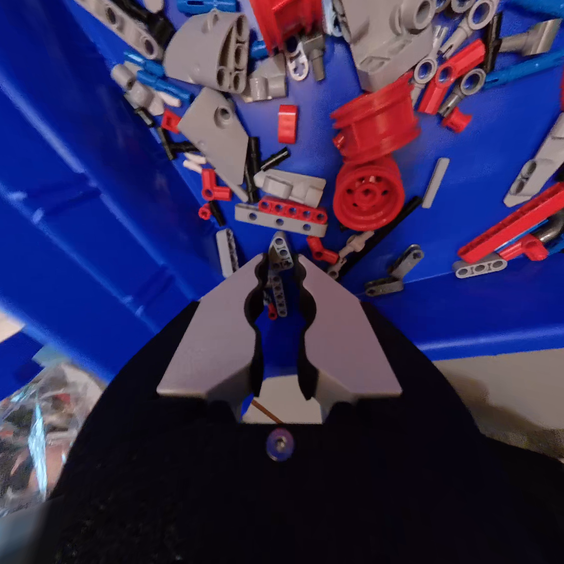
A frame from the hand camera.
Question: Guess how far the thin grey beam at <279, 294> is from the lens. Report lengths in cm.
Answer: 17.0 cm.

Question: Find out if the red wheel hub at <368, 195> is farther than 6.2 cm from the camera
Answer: Yep.

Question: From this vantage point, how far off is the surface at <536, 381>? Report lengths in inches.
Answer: 7.6 in.

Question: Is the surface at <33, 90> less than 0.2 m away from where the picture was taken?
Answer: Yep.

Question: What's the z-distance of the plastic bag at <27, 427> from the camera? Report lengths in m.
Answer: 0.350 m.

